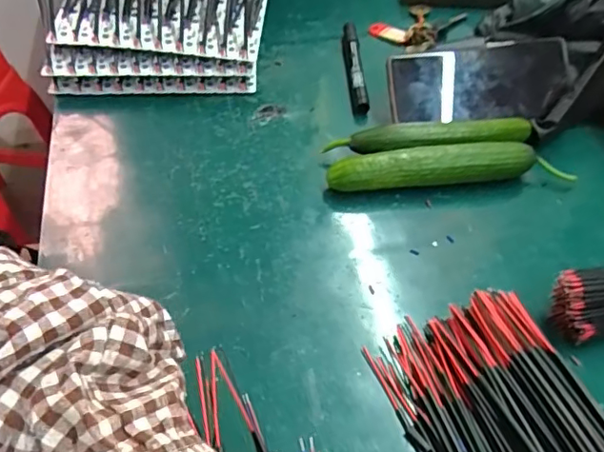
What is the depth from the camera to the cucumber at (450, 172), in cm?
45.2
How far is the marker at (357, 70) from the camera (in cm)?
54.8
